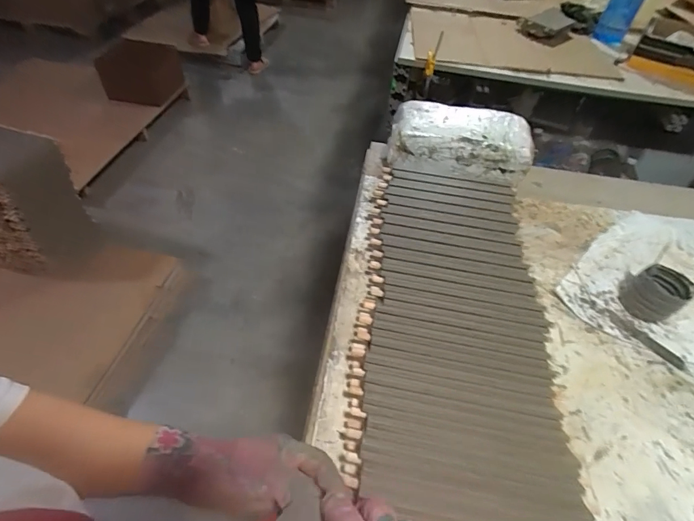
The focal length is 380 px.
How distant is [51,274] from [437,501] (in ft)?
5.663

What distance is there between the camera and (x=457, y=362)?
0.420 metres

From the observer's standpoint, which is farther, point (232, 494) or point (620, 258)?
point (620, 258)

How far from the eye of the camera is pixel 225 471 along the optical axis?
318 millimetres

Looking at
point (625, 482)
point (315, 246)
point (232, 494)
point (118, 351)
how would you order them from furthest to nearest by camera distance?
point (315, 246)
point (118, 351)
point (625, 482)
point (232, 494)

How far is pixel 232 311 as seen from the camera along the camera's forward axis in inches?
63.81

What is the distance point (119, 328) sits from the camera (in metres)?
1.504

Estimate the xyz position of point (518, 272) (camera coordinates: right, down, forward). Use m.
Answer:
(0.232, 0.016, 0.508)

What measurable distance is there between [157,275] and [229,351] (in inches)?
17.29

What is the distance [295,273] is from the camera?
177.8cm

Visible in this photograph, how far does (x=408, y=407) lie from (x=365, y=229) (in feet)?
0.986

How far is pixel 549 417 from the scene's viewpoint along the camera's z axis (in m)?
0.388

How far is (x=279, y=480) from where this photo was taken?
325 millimetres

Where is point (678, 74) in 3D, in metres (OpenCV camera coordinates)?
(0.966, -0.541, 1.063)

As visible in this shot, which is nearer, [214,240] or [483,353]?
[483,353]

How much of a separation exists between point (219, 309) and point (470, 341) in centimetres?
135.6

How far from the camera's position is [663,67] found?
3.540 ft

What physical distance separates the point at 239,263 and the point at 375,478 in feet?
4.976

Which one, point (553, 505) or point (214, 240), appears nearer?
point (553, 505)

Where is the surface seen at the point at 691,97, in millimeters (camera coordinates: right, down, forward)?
(998, -472, 1061)

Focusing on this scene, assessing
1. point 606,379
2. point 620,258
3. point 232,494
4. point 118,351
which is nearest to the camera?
point 232,494

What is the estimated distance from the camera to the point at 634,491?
0.398 m

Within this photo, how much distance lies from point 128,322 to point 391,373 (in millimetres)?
1424
